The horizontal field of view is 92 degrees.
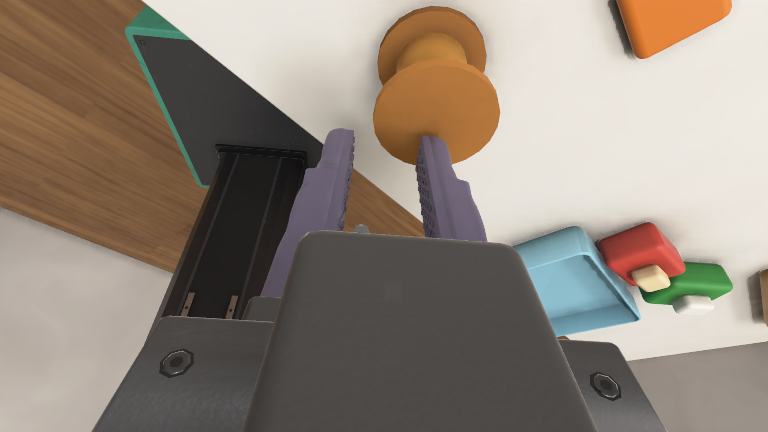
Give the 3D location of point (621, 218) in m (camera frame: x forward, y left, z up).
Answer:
(0.299, -0.191, -0.002)

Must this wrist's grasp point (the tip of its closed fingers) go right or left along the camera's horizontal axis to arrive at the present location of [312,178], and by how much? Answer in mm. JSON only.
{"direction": "left", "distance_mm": 25}

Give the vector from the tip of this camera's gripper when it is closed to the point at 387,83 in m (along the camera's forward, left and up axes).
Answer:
(-0.012, -0.001, 0.026)

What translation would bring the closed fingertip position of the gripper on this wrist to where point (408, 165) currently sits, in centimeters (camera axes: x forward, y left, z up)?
(9.2, -1.6, 0.6)

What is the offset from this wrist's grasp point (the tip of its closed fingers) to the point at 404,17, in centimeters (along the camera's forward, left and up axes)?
(1.0, -0.9, 6.5)

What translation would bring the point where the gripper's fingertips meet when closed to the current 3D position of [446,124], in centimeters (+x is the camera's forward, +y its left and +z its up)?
(0.0, -2.7, 1.1)

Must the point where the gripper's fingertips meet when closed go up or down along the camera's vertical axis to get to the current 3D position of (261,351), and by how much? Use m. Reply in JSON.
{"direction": "down", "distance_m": 0.051}

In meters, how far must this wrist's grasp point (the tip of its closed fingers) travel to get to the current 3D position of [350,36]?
0.066

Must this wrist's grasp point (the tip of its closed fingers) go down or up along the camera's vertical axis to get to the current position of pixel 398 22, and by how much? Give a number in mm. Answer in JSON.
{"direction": "up", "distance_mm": 63}

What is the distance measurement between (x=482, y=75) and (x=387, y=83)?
39mm

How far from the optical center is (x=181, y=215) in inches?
60.06

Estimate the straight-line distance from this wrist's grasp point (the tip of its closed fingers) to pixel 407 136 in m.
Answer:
0.014

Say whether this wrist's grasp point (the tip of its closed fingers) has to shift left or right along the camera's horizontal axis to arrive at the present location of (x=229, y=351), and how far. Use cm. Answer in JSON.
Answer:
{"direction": "left", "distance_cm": 2.5}

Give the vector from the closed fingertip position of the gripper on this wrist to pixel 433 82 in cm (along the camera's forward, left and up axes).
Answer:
(-1.7, -1.9, 2.4)

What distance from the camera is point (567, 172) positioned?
0.259 metres

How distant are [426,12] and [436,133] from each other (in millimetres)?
56

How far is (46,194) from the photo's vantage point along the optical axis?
1.443 metres

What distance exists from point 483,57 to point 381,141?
0.069 meters

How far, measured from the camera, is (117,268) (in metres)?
1.760

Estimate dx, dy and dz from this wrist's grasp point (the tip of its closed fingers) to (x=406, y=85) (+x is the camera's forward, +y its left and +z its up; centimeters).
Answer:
(-1.5, -0.8, 2.3)
